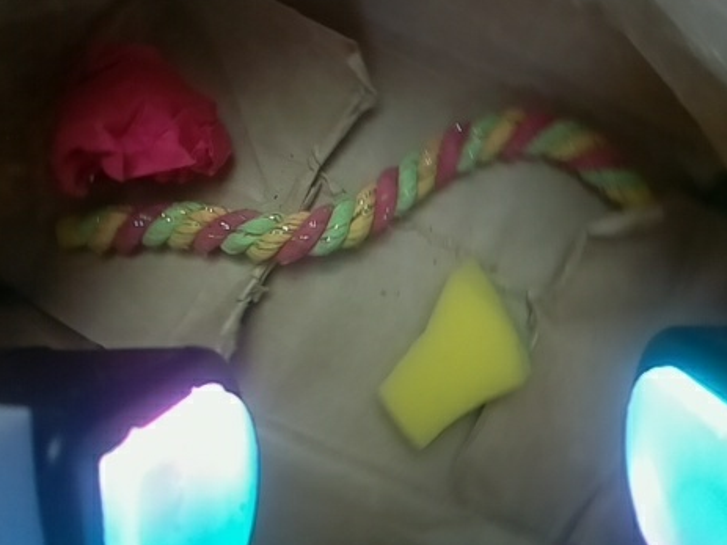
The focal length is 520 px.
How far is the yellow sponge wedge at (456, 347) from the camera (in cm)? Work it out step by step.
Real size ≈ 5.6 cm
Opposite edges: (380, 397), (508, 314)
Size in the image = √((508 − 380)² + (397 − 314)²) = 153 px
Depth = focal length × real size / size in the image = 520 × 5.6 / 153 = 19.0 cm
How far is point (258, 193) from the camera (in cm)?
21.0
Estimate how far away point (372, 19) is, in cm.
21.6
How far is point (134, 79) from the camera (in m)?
0.169
